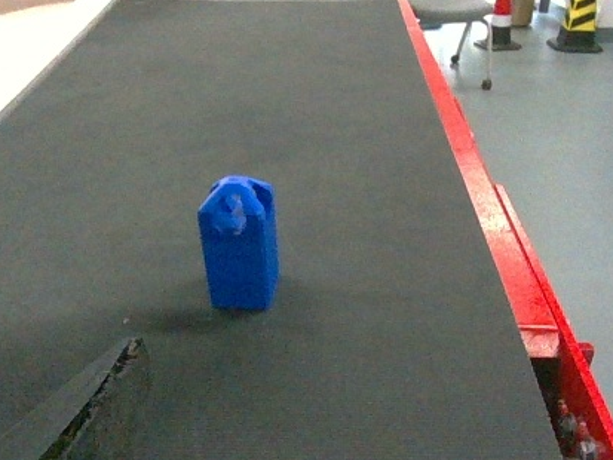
[request] At what distance from the camera does point column 328, row 385 appear?
1. 15.4 inches
2. 29.3 inches
3. 55.8 inches
[reply] 1
[request] Please give distance of point column 215, row 438 from point column 392, row 43.
1. 14.6 inches
2. 23.2 inches
3. 58.1 inches
4. 36.7 inches
[reply] 4
[request] depth from camera for point column 201, row 359
1. 16.3 inches
2. 30.8 inches
3. 58.3 inches
[reply] 1
[request] Which sits closer to the camera, point column 210, row 165 or point column 307, row 447, in this frame?
1. point column 307, row 447
2. point column 210, row 165
[reply] 1
[request] Give an estimate of the distance between point column 307, row 447 and point column 201, row 359.
1. 4.0 inches
2. 8.0 inches
[reply] 1
[request] Between point column 135, row 209 and point column 210, row 165, how far is it?
1. 14.8 inches
2. 2.6 inches
3. 8.3 inches
4. 4.6 inches
[reply] 4
